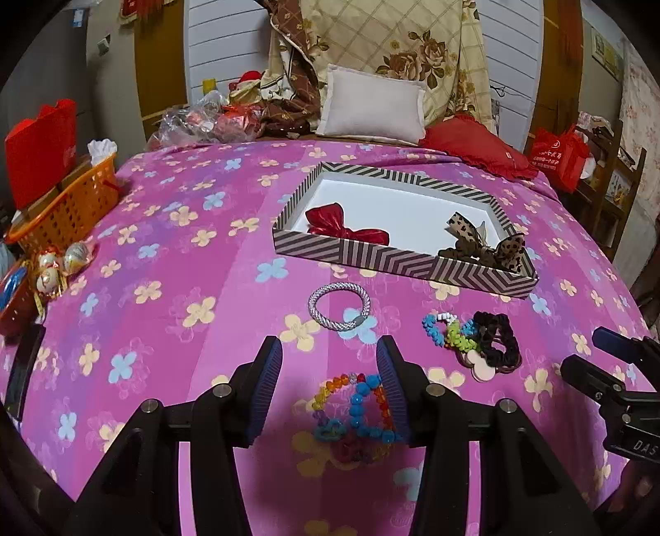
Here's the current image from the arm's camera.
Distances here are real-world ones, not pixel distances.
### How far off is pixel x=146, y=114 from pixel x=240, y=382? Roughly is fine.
About 62 inches.

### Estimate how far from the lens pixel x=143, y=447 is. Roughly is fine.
About 2 inches.

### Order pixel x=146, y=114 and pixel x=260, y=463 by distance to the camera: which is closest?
Pixel x=260, y=463.

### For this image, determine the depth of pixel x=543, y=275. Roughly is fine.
About 11 inches.

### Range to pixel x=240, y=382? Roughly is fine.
About 3 inches.

